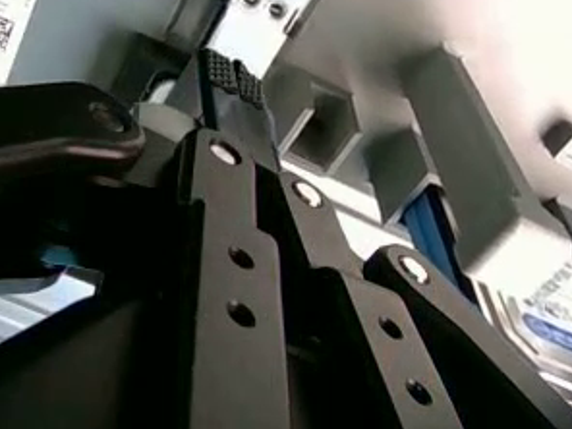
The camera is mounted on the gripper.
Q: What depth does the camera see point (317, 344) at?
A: 104 mm.
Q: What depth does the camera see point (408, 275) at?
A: 124 mm.
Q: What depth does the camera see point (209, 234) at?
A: 97 mm.
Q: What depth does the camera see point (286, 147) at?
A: 362 mm.
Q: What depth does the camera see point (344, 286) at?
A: 104 mm.
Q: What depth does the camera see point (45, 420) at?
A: 69 mm.
